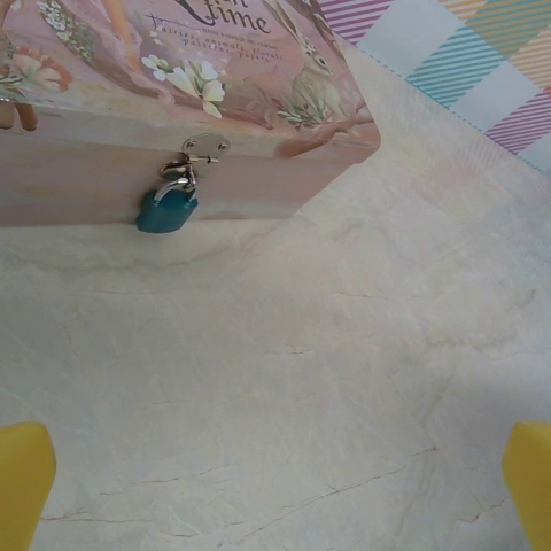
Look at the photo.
[request] In the gripper's frame of reference, is the pink picture box at [86, 69] up or down from the jaws' axis, and how much (centimeters)?
[reply] up by 6.9 cm
[request] In the gripper's frame of reference, is the teal padlock at [167, 210] up or down from the jaws' axis, and how much (centimeters)?
[reply] up by 0.6 cm
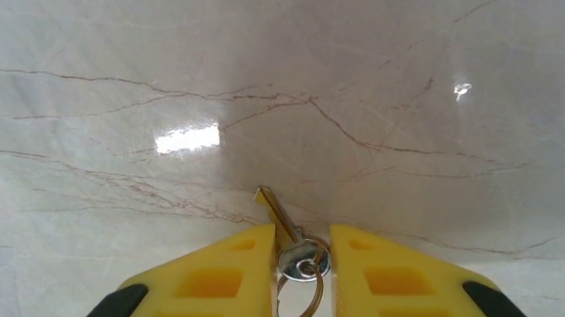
[request] In the gripper's frame of reference, is the key at [279, 216] up or down from the jaws' axis, and how much (centimeters)?
[reply] up by 0.8 cm
